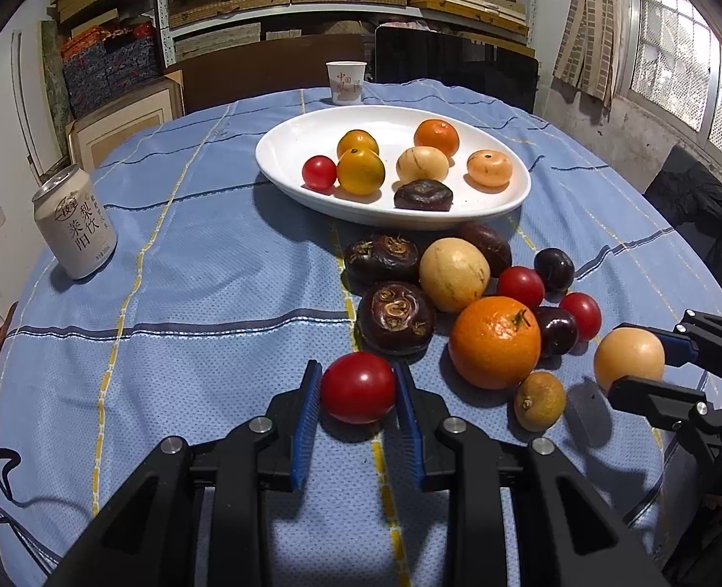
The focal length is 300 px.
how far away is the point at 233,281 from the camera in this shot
17.6 centimeters.
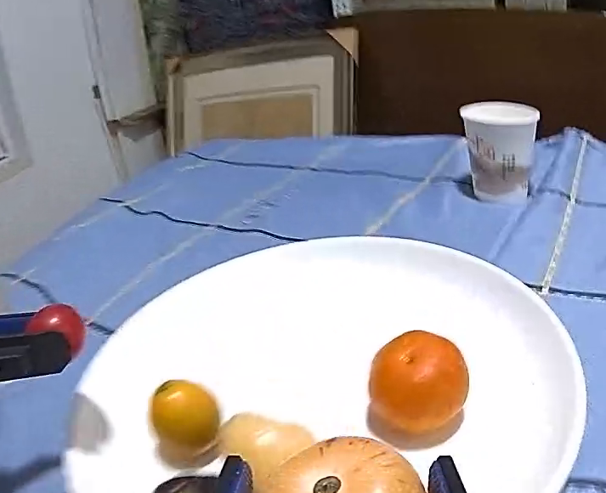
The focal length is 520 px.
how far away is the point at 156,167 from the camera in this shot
72.0 centimeters.
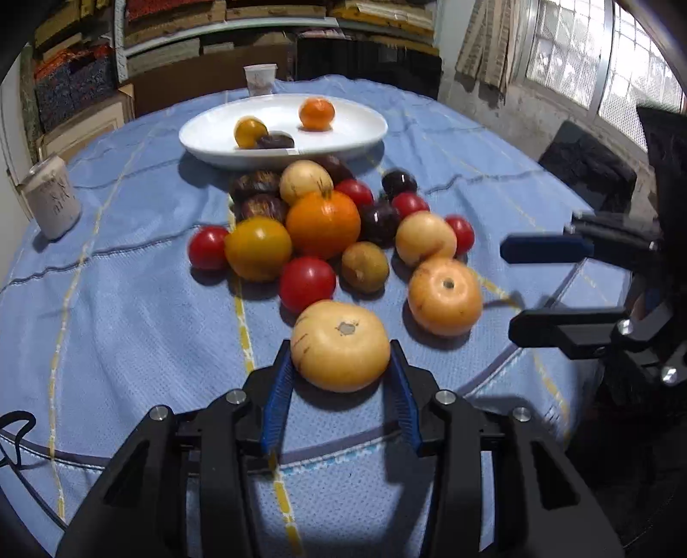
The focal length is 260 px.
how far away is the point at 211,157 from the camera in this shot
20.1 centimeters.
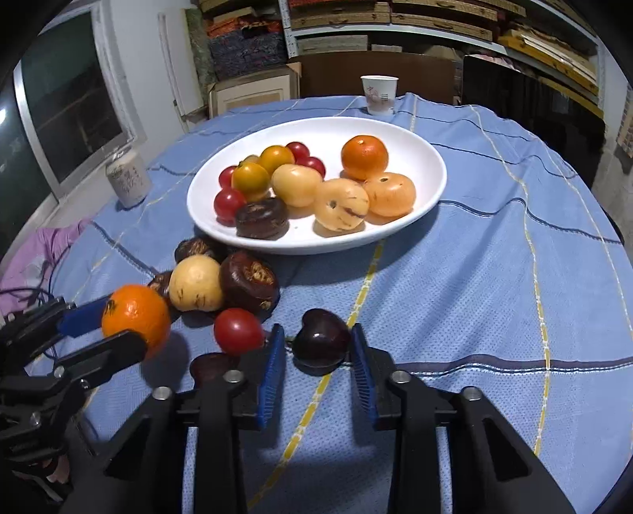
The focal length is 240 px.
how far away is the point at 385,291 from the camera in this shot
15.4 centimeters.
